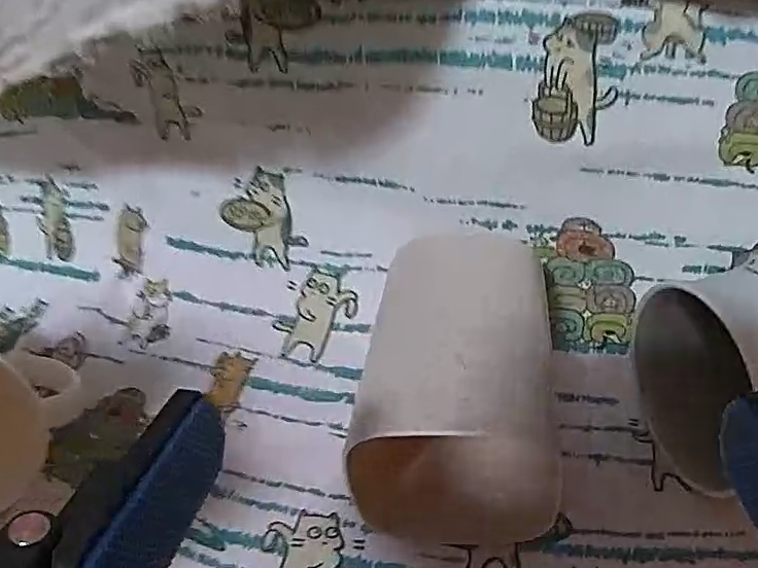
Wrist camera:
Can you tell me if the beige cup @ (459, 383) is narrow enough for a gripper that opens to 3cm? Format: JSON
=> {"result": false}
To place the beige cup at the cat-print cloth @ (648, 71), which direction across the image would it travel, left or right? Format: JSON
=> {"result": "right"}
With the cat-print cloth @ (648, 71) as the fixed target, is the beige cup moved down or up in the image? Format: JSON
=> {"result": "up"}
